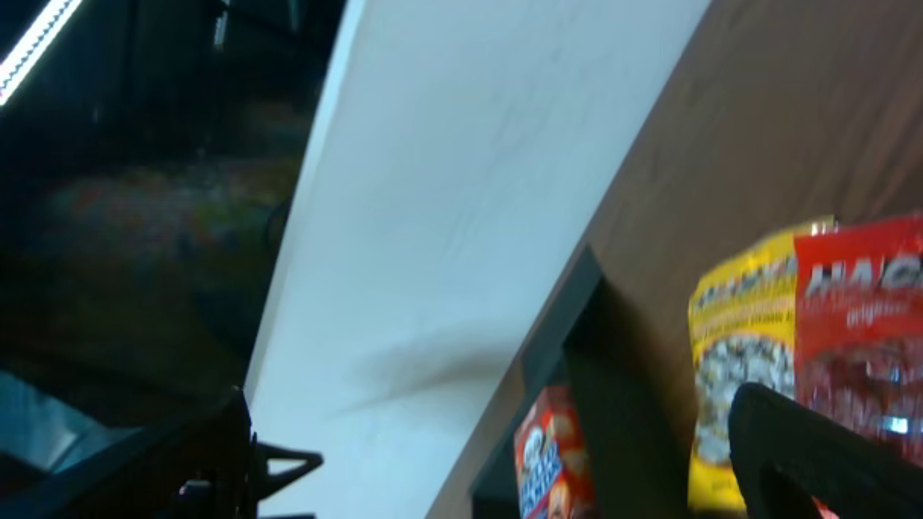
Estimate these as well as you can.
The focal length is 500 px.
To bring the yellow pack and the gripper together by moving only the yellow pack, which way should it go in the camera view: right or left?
left
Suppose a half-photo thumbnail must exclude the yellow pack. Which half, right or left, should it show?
left
